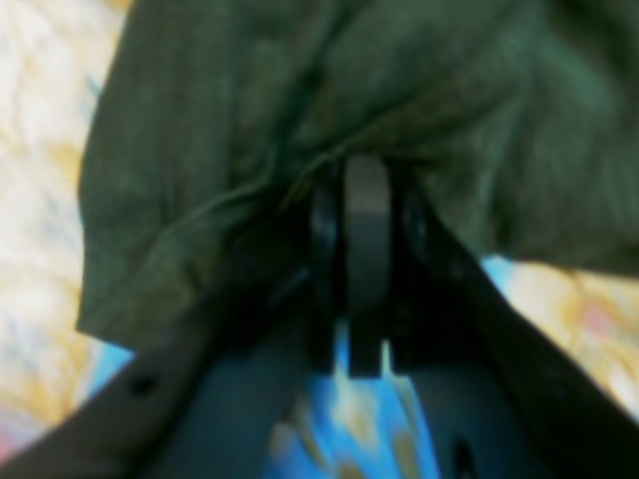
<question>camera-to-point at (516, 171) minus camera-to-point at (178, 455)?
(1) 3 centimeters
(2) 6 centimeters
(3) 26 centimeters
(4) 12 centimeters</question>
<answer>(2) 6 centimeters</answer>
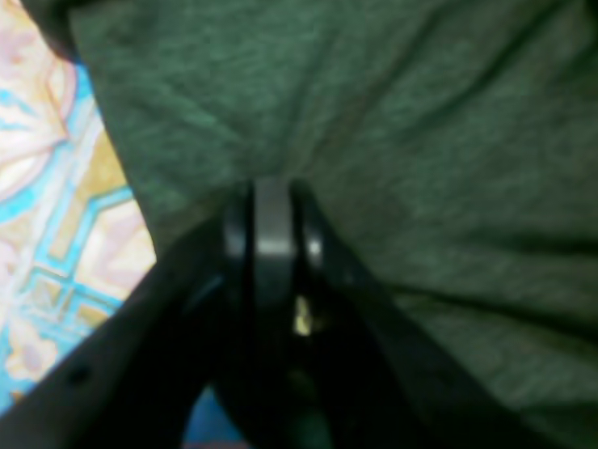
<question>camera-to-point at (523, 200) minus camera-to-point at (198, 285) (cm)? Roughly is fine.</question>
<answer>5 centimeters.</answer>
